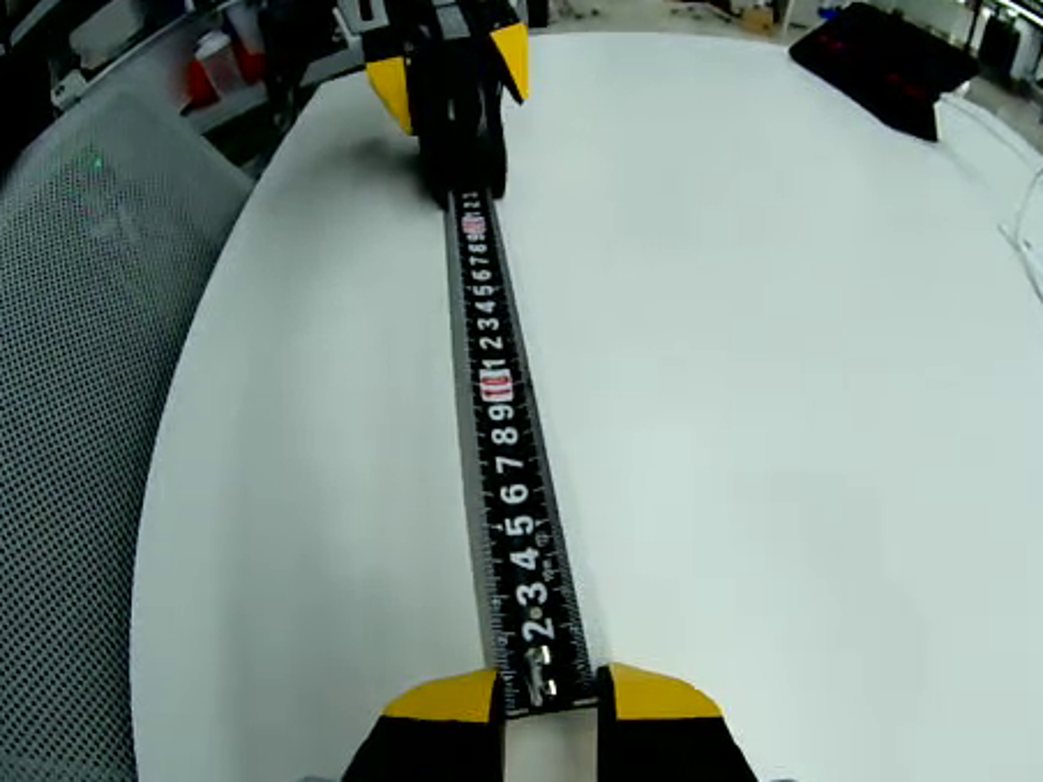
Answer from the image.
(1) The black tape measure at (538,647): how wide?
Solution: Just about 0.026 m.
